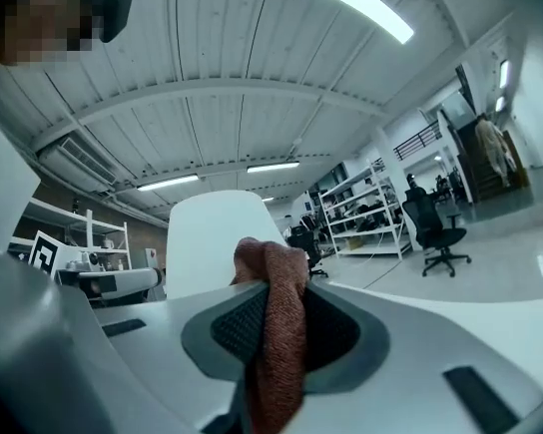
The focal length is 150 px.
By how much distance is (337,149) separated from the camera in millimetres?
3586

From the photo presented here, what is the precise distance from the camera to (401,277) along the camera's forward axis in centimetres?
158.9

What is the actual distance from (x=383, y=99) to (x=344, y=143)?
147.5 cm

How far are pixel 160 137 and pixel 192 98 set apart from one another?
91.5 cm

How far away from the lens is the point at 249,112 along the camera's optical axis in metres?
1.978

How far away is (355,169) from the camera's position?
520.3 cm

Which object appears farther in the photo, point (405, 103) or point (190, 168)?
point (190, 168)

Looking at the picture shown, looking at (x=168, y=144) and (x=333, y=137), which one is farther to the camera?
(x=333, y=137)

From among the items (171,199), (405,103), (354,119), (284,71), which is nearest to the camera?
(284,71)

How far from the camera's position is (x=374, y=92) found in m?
1.718

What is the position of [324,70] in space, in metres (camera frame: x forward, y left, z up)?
(1.365, -0.650, 1.894)

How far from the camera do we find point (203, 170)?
10.208 feet

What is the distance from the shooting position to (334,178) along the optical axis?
5868 mm

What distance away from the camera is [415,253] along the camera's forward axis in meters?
1.963

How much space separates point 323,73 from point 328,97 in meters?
0.349

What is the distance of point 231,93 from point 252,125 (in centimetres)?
89.9

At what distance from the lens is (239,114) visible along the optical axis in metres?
1.972

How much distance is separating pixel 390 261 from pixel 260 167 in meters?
3.137

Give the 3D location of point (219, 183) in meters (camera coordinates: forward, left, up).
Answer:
(4.123, 1.492, 0.944)

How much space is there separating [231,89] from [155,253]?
4.468m

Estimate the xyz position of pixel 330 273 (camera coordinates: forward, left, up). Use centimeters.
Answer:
(293.1, -122.4, -121.2)

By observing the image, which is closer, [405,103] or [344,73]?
[344,73]

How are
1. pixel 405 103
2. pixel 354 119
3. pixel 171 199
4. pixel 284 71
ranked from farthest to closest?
pixel 171 199 > pixel 354 119 > pixel 405 103 > pixel 284 71
